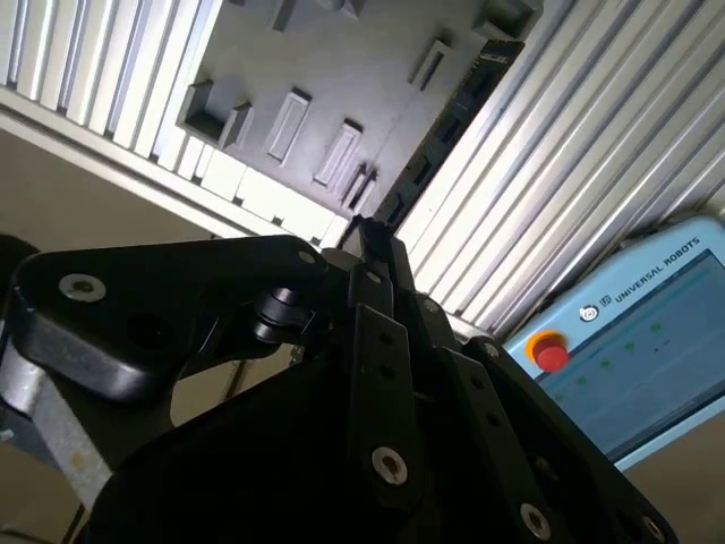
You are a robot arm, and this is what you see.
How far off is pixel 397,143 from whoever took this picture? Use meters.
About 0.365 m
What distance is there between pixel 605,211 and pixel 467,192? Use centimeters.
About 12.4 cm
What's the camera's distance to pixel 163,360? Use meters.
About 0.067 m
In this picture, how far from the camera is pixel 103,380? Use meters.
About 0.065 m
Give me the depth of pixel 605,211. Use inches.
About 15.5 in
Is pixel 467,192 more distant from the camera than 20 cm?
Yes
